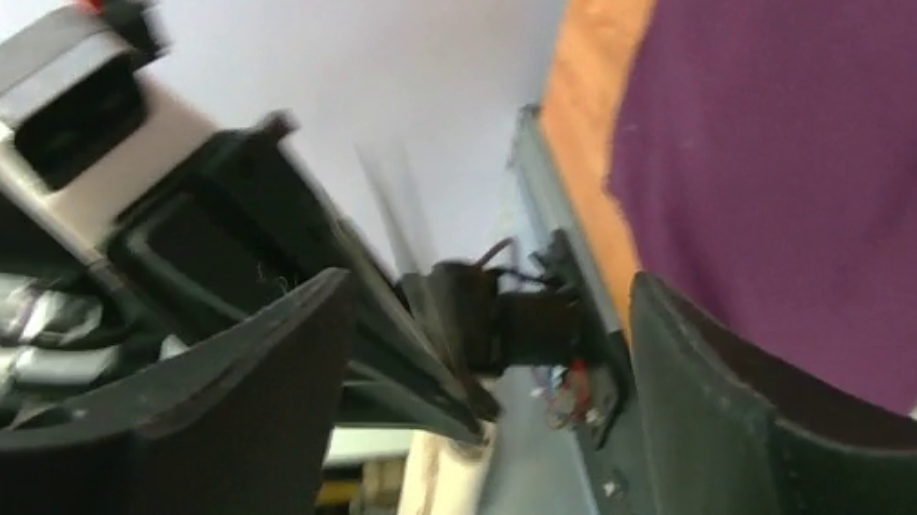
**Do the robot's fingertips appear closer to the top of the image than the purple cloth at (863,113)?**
No

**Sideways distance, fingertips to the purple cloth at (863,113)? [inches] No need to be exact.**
Right: 6 in

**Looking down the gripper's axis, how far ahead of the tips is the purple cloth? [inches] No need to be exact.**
About 5 in

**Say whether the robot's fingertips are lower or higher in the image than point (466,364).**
Higher

